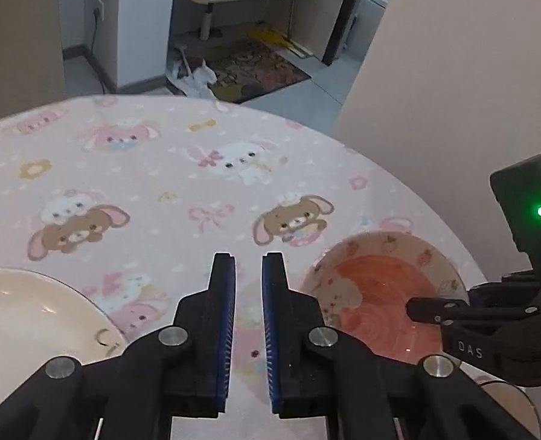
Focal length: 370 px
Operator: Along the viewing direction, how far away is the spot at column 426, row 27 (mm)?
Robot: 432
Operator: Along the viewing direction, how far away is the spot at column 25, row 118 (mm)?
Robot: 354
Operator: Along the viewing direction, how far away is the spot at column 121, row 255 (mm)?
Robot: 297
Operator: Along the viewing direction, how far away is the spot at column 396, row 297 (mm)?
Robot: 266
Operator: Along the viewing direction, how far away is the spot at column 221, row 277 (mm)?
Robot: 105
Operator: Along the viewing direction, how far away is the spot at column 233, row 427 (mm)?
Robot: 238
